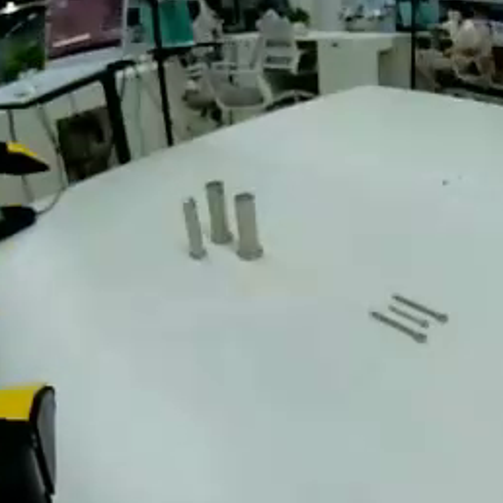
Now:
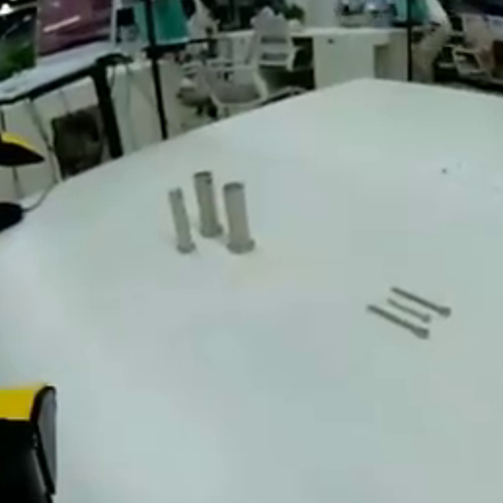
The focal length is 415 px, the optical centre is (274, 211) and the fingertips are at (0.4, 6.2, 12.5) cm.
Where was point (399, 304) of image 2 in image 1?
[400, 311]
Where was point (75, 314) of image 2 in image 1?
[87, 317]
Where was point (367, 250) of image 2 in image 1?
[369, 256]
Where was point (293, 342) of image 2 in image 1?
[300, 345]
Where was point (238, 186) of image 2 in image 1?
[249, 196]
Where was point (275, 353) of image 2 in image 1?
[283, 355]
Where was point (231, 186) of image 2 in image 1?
[241, 196]
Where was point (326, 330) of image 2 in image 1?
[331, 334]
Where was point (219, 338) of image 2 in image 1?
[229, 341]
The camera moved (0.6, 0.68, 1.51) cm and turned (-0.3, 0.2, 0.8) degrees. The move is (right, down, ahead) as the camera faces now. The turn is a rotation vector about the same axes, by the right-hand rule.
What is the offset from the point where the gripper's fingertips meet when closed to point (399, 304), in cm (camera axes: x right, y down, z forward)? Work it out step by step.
In image 1: (400, 311)
Lens distortion: small
Corrected for the turn = (400, 311) rotated by (0.3, -0.2, -0.8) degrees = (400, 307)
Disparity in y = 307 - 304 = 3 px, too small to triangulate
Depth by eye ≈ 30.2 cm
Right of the camera ≈ 9.6 cm
Down from the camera ≈ 7.1 cm
Offset = (right, down, depth) - fingertips = (9.6, 7.1, 30.2) - (0.4, 6.2, 12.5) = (9.2, 0.9, 17.7) cm
Would closing now pinch that exact spot? no
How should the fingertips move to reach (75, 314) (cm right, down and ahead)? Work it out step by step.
In image 1: (87, 317)
Lens distortion: too large to triangulate
Depth by eye ≈ 31.6 cm
Right of the camera ≈ -17.0 cm
Down from the camera ≈ 8.8 cm
Offset = (right, down, depth) - fingertips = (-17.0, 8.8, 31.6) - (0.4, 6.2, 12.5) = (-17.4, 2.6, 19.1) cm
Would closing now pinch that exact spot? no
